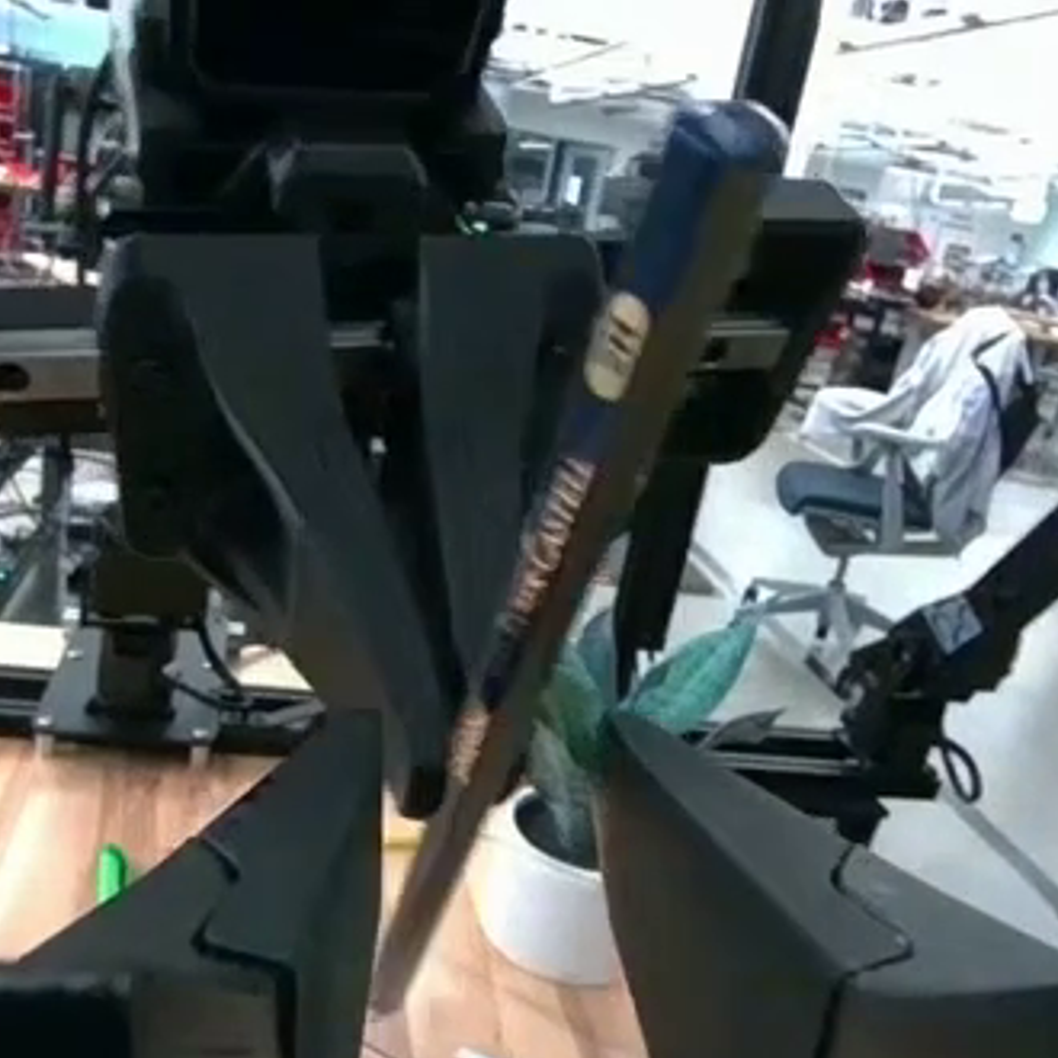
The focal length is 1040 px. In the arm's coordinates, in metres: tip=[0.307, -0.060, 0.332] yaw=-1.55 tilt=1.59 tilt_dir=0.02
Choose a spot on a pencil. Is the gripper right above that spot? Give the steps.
Pencil: at (613, 415)
Spot straight below the gripper: (507, 764)
Error right in the picture ≈ -0.001 m
Error up in the picture ≈ -0.024 m (measured in the arm's xy plane; from this camera angle, the point appears above the landing spot)
Picture right, in the arm's axes = (cos(yaw), sin(yaw)) = (cos(-1.55), sin(-1.55)) = (0.021, -1.000)
Picture up, in the arm's axes = (-sin(yaw), cos(yaw)) = (1.000, 0.021)
Move = error right · picture right + error up · picture up = -0.001 · (0.021, -1.000) + (-0.024) · (1.000, 0.021) = (-0.024, 0.000) m
New position = tip + move = (0.307, -0.060) + (-0.024, 0.000) = (0.283, -0.060) m
Distance to move = √((-0.024)² + 0.000²) = 0.024 m
Lined up (within 0.02 m)? 0.024 ≥ 0.02, so no
